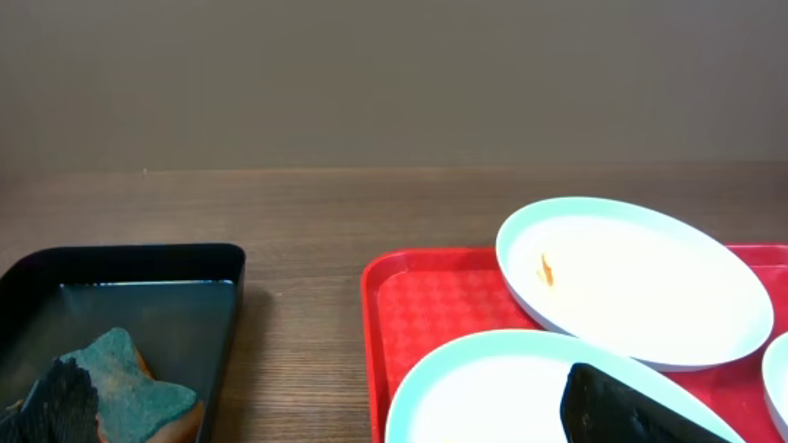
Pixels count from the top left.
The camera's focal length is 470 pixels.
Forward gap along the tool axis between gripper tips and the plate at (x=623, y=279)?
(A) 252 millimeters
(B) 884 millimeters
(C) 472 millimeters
(A) 252 millimeters
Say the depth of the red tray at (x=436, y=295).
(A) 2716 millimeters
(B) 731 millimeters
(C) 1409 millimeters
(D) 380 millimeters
(D) 380 millimeters
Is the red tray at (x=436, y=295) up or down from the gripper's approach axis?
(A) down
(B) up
(A) down
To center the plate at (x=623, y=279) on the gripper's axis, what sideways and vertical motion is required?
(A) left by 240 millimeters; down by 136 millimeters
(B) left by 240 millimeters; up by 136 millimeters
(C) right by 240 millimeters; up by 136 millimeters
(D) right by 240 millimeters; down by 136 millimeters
(D) right by 240 millimeters; down by 136 millimeters
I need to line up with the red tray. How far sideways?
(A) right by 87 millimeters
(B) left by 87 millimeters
(A) right by 87 millimeters
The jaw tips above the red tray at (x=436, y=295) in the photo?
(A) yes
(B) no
(B) no
